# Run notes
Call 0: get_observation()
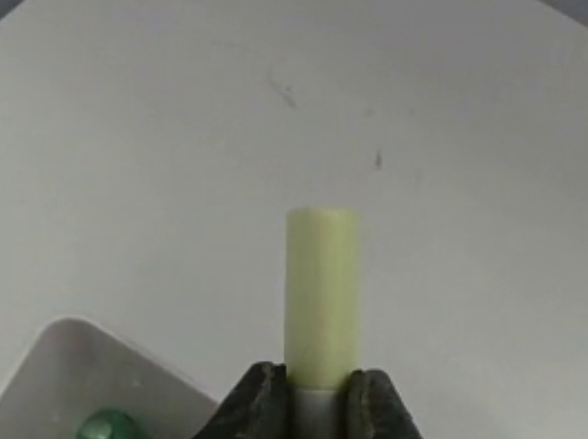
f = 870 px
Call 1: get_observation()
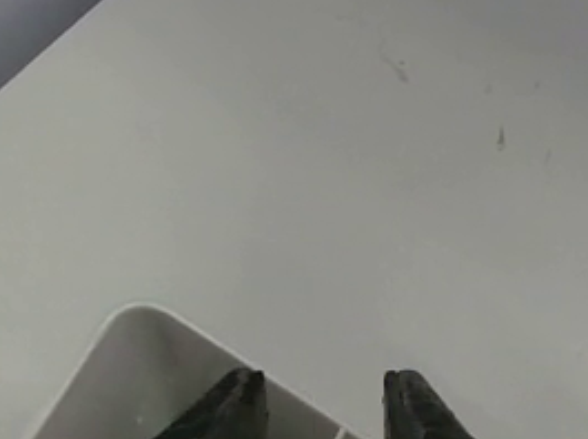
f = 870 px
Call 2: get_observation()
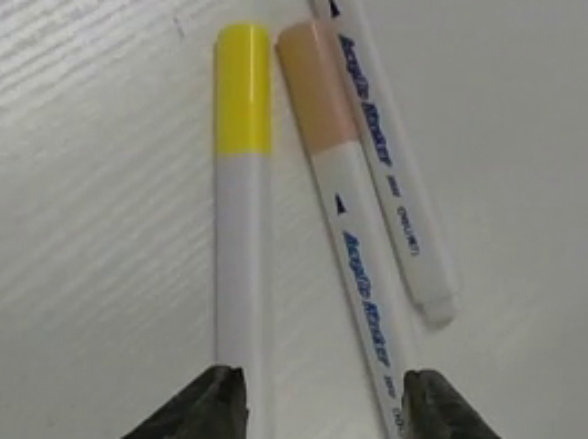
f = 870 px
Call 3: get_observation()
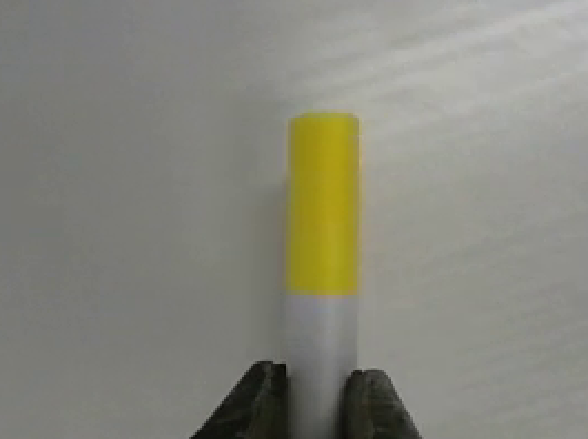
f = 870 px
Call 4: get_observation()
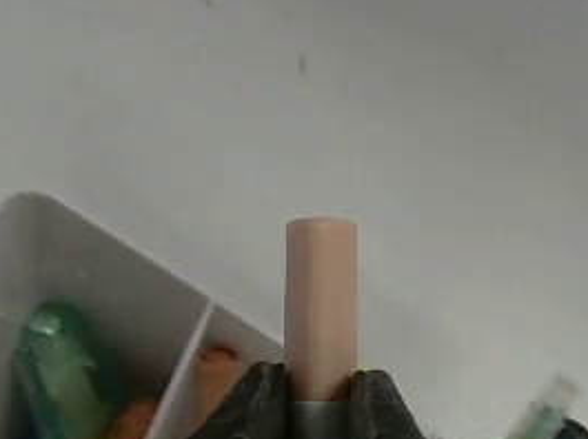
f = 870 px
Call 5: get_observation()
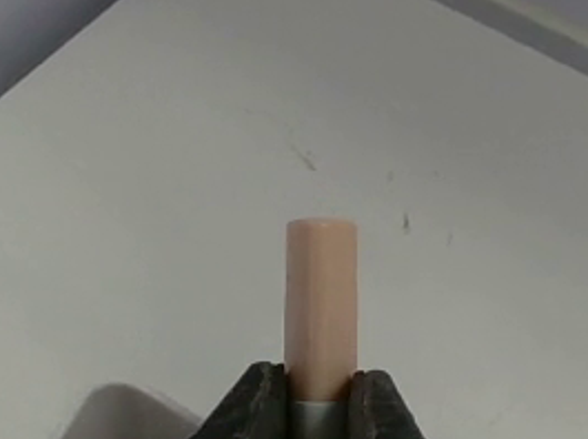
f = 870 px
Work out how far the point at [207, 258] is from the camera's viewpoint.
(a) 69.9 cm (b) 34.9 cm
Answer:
b
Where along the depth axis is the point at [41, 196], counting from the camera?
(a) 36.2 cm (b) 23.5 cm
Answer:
a
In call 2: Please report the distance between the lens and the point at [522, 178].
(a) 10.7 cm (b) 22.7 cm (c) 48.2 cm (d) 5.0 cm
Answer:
b
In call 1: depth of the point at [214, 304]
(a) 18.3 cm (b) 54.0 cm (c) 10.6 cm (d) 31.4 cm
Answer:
d
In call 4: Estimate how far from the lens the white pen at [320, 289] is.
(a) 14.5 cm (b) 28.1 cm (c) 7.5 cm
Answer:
a
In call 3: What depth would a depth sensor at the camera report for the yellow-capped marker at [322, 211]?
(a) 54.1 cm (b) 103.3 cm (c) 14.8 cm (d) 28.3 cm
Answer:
c
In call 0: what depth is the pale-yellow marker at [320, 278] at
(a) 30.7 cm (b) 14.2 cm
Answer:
b
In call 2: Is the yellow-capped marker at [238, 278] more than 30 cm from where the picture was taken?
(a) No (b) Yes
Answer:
a
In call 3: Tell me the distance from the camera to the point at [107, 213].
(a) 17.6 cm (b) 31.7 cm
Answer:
a
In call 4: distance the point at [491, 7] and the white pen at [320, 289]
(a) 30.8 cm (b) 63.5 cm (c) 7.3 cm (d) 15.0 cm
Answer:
a
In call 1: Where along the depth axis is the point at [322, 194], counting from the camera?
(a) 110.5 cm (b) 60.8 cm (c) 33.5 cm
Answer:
c
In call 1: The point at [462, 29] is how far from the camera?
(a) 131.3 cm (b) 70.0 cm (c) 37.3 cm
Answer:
c
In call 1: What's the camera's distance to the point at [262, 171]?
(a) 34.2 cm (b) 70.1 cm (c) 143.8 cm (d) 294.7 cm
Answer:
a
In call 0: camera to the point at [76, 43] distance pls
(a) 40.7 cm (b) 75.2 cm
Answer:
a
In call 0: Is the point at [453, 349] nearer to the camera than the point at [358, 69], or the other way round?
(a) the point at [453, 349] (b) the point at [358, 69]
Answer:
a
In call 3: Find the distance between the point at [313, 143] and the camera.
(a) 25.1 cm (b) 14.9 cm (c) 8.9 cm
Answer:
b
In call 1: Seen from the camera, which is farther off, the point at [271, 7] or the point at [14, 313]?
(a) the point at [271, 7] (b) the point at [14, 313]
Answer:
a
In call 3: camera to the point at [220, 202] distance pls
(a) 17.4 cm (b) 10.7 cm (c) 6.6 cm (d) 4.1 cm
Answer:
a
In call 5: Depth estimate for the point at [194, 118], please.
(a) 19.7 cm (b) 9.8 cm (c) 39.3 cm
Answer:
c
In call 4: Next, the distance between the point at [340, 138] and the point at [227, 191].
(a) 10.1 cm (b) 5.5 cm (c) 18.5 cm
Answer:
b
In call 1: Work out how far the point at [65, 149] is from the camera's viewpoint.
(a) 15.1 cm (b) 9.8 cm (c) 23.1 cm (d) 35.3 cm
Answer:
d
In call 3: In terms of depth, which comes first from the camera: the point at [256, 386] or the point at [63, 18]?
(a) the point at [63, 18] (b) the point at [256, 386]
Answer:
b
